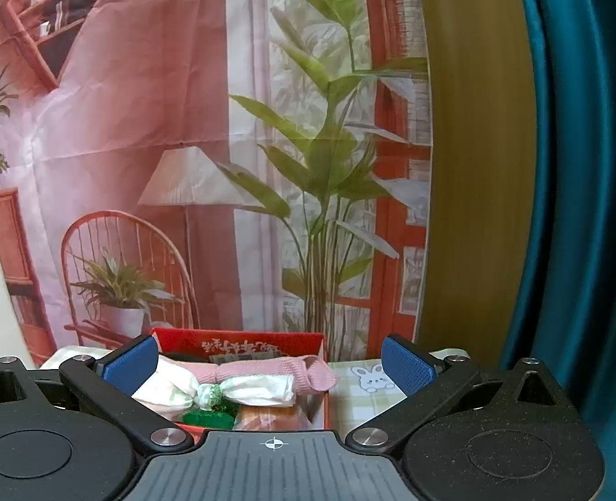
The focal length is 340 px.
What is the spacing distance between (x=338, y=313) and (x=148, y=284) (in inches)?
18.06

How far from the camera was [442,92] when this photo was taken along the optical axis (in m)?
0.59

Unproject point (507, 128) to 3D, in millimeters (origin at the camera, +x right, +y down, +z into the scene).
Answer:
(424, -252, 595)

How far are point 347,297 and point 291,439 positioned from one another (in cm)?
67.9

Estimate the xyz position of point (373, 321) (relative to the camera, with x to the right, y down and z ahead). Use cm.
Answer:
(14.5, 15.5, 73.5)

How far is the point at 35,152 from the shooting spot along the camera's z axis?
68.3cm

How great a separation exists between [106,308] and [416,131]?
871 mm

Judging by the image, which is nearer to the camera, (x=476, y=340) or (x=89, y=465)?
(x=89, y=465)

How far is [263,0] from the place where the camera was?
1.810ft

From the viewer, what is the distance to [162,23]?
574mm

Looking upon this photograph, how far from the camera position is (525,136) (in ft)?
1.95

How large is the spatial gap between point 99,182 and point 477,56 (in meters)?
0.89

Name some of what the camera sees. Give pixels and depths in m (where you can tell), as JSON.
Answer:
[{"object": "checked tablecloth", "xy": [369, 389], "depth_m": 0.605}, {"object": "red box", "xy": [240, 341], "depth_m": 0.569}, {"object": "teal curtain", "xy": [585, 210]}, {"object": "pink knitted cloth", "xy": [268, 369], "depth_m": 0.465}]

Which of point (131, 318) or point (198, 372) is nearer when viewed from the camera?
point (198, 372)

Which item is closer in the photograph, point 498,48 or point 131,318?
point 498,48

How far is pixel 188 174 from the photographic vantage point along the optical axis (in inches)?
26.69

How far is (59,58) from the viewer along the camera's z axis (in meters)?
0.60

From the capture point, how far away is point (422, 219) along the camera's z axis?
663 mm
